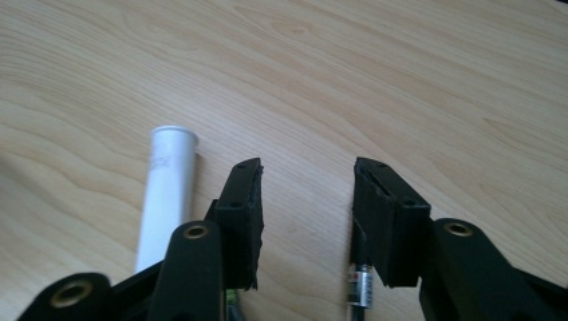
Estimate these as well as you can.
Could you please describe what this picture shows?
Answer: A black two-fingered gripper is held over a light wood-grain surface, with a white cylindrical tube on the left and slim, dark objects partly hidden behind the fingers.
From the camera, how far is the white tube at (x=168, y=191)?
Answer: Depth: 14.5cm.
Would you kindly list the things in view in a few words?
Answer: Gripper fingers, white tube, slim dark objects, wooden surface
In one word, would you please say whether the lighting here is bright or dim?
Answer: Dim
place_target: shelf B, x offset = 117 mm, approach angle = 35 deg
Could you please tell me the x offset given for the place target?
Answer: 117 mm
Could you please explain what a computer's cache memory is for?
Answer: It keeps frequently used data close to the processor so that it can be reached quickly.
